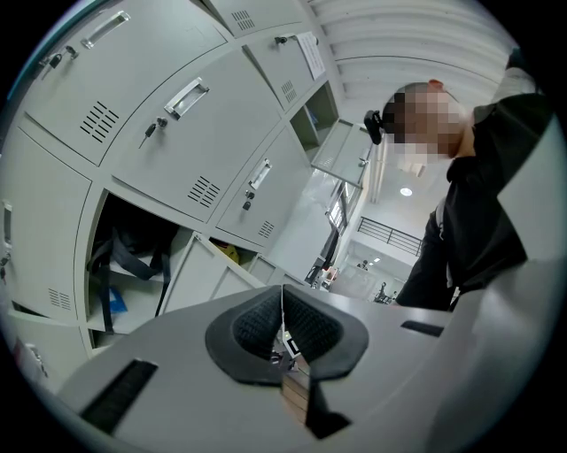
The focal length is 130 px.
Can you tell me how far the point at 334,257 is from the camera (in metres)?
2.50

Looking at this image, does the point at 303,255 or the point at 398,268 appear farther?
the point at 398,268

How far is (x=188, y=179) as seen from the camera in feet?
0.88

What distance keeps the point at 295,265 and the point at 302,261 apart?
77 millimetres

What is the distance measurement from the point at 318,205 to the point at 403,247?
21.345 feet

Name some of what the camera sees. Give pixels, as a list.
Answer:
- dark bag (133, 257)

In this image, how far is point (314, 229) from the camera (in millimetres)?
791

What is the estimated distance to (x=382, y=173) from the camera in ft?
13.62

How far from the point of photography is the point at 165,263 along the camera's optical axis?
0.37 m

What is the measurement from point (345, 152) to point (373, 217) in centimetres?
613.3

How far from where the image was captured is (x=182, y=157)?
0.780 feet

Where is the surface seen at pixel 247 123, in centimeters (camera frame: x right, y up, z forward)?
(-9.8, 28.3, 31.8)

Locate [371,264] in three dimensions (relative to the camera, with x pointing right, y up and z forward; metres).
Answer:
(3.928, -1.798, 5.117)

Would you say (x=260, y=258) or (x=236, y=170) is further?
(x=260, y=258)

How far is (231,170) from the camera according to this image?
0.34 m

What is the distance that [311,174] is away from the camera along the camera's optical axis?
65.8cm

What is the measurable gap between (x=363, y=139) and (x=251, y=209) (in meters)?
0.74
